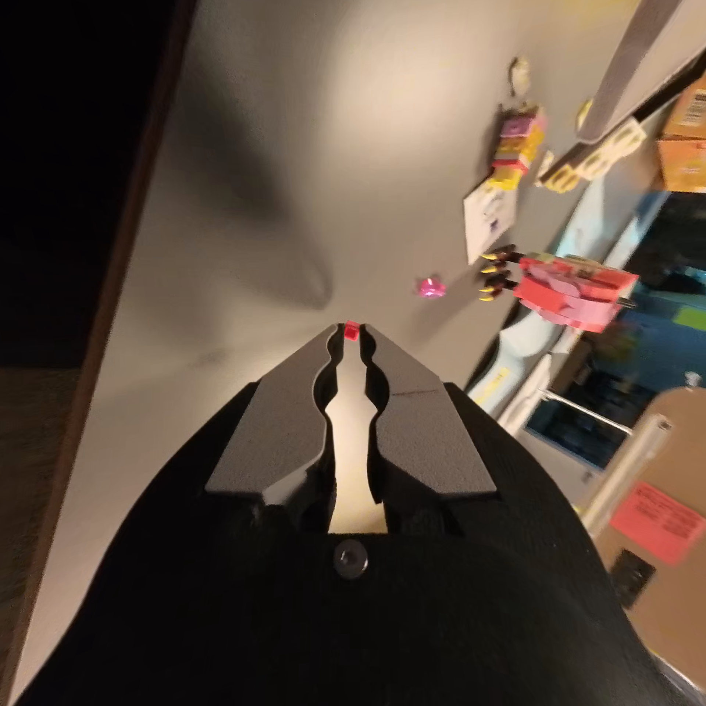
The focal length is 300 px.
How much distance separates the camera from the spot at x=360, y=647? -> 41 mm.
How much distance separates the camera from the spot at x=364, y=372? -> 200 mm.
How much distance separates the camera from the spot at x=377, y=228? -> 154 mm.
